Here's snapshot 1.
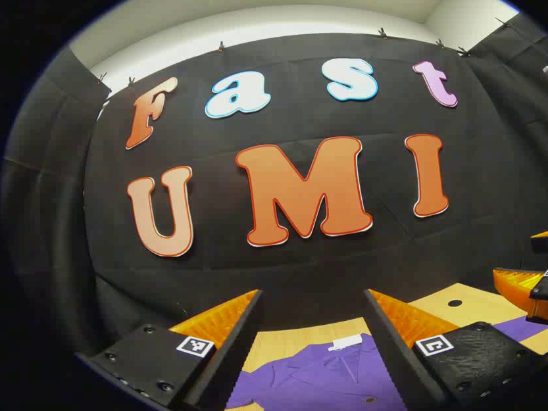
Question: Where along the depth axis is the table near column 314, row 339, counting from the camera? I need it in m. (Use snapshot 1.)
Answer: In camera coordinates, the table near column 314, row 339 has a depth of 0.579m.

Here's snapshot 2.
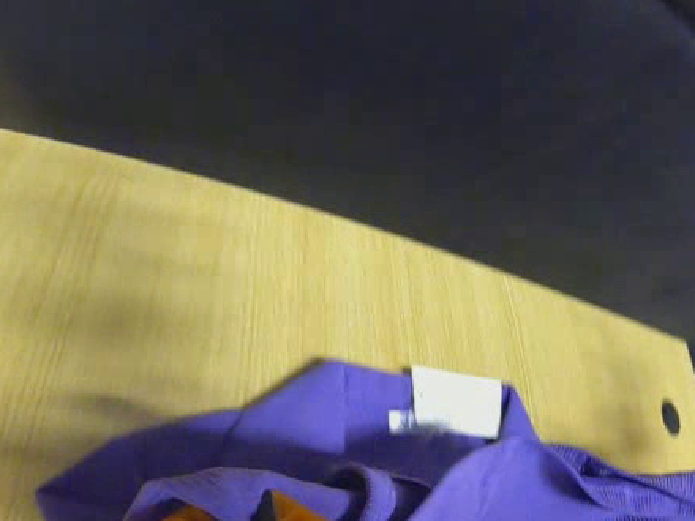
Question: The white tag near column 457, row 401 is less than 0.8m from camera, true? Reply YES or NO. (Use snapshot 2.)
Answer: YES

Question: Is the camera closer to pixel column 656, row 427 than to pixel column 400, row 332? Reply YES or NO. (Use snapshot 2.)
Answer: NO

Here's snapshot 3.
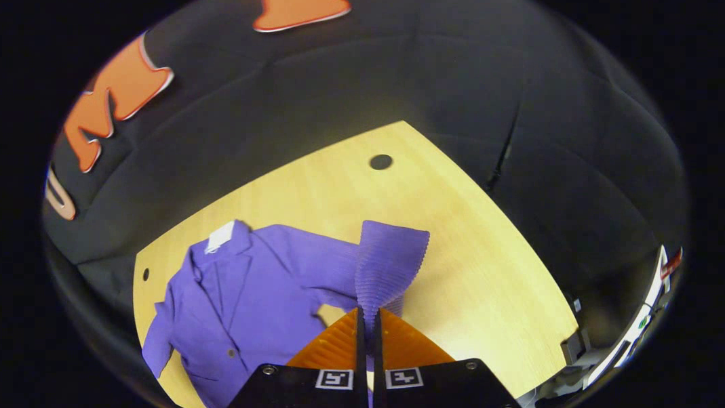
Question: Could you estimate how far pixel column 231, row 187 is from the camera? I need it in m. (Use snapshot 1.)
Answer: From the lens, pixel column 231, row 187 is about 0.669m away.

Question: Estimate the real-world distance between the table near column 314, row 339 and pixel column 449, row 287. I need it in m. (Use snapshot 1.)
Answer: The table near column 314, row 339 and pixel column 449, row 287 are 0.604m apart.

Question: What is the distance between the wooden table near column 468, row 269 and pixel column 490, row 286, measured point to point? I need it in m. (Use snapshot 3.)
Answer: Going straight from the wooden table near column 468, row 269 to pixel column 490, row 286 covers 0.049m.

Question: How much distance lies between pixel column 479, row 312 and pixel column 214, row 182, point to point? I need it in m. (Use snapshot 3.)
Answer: The direct distance between pixel column 479, row 312 and pixel column 214, row 182 works out to 0.646m.

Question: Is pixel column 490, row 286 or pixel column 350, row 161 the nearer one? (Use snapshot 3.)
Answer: Between pixel column 490, row 286 and pixel column 350, row 161, the one that comes first in depth is pixel column 490, row 286.

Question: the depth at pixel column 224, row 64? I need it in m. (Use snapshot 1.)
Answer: In camera coordinates, pixel column 224, row 64 has a depth of 0.716m.

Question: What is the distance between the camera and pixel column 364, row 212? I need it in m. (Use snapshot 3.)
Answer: The estimated depth of pixel column 364, row 212 from the camera is 0.409m.

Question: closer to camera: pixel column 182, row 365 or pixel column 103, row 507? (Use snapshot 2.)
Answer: Between pixel column 182, row 365 and pixel column 103, row 507, the lens is nearest to pixel column 103, row 507.

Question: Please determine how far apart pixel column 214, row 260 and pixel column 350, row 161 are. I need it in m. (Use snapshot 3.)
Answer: The Euclidean distance from pixel column 214, row 260 to pixel column 350, row 161 measures 0.412m.

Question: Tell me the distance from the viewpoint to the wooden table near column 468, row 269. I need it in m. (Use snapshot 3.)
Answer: In camera coordinates, the wooden table near column 468, row 269 has a depth of 0.298m.

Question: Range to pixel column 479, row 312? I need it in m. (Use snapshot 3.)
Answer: Pixel column 479, row 312 sits 0.249m from the camera.

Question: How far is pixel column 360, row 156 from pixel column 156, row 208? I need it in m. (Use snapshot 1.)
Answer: The real-world distance between pixel column 360, row 156 and pixel column 156, row 208 is approximately 0.760m.

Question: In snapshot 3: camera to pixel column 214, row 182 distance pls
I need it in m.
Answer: From where the picture was taken, pixel column 214, row 182 is about 0.470m away.

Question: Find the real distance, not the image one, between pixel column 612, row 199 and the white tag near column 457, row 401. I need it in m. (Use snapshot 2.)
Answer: Pixel column 612, row 199 and the white tag near column 457, row 401 sit about 0.221m from each other.

